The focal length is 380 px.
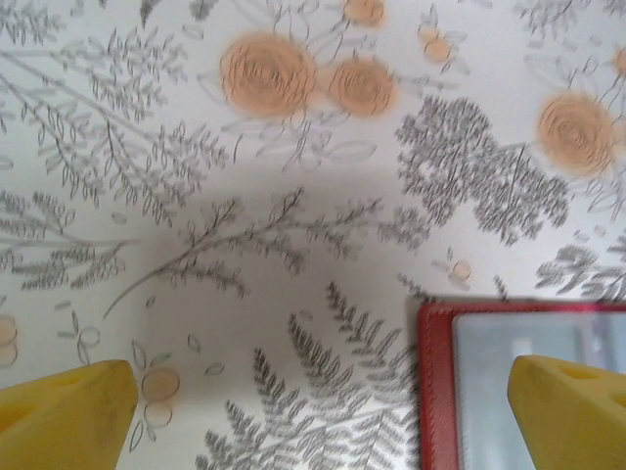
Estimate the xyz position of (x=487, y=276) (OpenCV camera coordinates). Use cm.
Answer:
(7.3, 1.7, 16.2)

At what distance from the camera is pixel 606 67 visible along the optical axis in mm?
190

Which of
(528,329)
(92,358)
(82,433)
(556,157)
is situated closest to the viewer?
(82,433)

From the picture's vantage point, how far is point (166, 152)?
151mm

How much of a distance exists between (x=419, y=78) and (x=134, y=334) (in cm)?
16.0

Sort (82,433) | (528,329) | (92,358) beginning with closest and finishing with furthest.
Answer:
(82,433)
(92,358)
(528,329)

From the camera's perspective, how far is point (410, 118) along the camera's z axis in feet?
0.55

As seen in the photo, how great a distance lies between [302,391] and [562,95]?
182 millimetres

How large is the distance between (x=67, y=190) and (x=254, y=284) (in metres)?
0.08

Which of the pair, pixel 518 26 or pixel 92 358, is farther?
pixel 518 26

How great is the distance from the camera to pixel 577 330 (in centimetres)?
16.1

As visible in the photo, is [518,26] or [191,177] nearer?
[191,177]

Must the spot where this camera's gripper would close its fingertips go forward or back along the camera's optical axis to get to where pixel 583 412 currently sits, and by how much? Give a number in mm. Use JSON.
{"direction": "back", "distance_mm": 20}

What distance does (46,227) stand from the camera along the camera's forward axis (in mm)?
140

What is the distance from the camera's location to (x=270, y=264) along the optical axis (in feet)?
0.49

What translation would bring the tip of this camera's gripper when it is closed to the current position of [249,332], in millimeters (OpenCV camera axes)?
(-27, 2, 50)

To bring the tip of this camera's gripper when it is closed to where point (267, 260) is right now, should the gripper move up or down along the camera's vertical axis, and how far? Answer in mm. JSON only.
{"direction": "up", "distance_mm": 24}

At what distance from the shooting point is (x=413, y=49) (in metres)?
0.17

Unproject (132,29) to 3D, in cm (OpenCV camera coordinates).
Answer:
(-7.7, -8.6, 15.7)

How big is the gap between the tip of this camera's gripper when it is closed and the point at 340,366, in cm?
5.6

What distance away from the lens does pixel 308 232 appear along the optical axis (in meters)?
0.15

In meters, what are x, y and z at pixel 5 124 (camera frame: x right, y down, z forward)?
(-0.118, -0.042, 0.144)

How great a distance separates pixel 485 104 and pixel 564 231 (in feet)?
0.22

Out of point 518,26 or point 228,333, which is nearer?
point 228,333

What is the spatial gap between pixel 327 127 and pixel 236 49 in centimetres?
5.2

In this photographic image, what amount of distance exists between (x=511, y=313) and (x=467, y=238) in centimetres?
3.6

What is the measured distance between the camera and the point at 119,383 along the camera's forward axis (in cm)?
9.4
